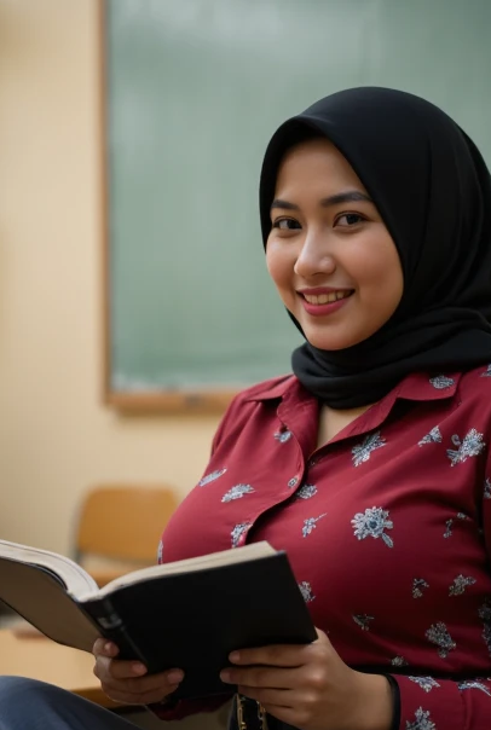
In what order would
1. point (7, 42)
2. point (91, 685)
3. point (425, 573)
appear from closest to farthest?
point (425, 573), point (91, 685), point (7, 42)

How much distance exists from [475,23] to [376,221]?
1.89m

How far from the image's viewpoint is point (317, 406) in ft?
5.62

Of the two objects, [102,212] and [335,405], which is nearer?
[335,405]

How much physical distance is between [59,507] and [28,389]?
1.40 feet

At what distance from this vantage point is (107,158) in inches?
178

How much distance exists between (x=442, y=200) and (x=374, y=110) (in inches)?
5.1

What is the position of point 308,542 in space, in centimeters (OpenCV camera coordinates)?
(7, 19, 149)

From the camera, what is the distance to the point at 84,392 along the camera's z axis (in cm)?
464

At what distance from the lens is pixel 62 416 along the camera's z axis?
4.74 metres

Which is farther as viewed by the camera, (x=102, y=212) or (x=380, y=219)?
(x=102, y=212)

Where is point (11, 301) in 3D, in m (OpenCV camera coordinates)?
(-0.81, -0.22, 4.95)

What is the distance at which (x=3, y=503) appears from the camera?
198 inches

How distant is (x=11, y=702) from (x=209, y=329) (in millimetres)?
2947

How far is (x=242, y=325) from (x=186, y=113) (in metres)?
0.68

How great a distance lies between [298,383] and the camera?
1776mm

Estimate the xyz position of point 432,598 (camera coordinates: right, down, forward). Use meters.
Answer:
(0.19, 0.24, 1.43)

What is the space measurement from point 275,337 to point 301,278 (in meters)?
2.25

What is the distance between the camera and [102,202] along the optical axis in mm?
4512

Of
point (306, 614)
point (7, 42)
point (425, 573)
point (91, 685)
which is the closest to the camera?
point (306, 614)

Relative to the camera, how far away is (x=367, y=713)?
129 cm

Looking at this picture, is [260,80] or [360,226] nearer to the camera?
[360,226]

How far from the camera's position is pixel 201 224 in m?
4.20
